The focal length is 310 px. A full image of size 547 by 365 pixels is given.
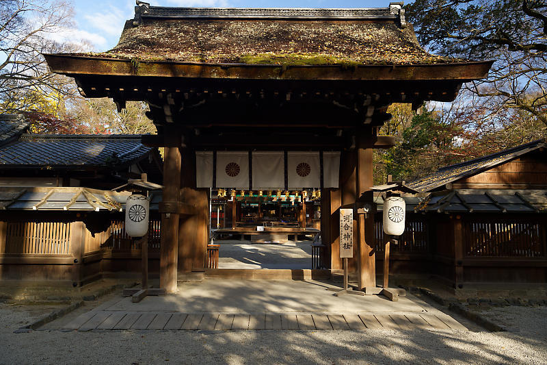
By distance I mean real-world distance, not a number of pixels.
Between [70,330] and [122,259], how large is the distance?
11.6 ft

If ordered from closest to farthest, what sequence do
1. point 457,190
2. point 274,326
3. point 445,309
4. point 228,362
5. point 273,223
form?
point 228,362 → point 274,326 → point 445,309 → point 457,190 → point 273,223

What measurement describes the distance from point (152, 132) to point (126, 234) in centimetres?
2227

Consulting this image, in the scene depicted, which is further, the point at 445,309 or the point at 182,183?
the point at 182,183

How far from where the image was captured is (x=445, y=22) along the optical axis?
1255 cm

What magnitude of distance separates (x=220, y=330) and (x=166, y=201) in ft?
9.45

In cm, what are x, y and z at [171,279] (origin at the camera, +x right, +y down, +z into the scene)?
(-214, 202, 648)

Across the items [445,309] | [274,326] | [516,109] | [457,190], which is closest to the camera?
[274,326]

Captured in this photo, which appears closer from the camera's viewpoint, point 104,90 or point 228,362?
point 228,362

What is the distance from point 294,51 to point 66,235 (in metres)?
6.51

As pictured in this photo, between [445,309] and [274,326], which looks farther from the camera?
[445,309]

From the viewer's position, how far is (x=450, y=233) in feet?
23.2

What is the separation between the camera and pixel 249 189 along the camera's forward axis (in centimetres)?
812

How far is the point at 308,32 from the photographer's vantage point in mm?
7965

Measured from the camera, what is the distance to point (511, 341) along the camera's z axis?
4332 mm

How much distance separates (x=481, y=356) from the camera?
151 inches

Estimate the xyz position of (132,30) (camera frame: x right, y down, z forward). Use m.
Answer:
(-3.65, -3.94, 8.04)

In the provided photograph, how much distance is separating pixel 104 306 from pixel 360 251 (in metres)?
5.01

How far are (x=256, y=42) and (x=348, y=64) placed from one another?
280 centimetres

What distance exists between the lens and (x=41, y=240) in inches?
275

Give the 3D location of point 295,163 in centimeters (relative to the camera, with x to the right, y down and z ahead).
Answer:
(57, -50, 802)

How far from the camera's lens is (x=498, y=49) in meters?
12.5

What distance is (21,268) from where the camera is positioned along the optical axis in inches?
273
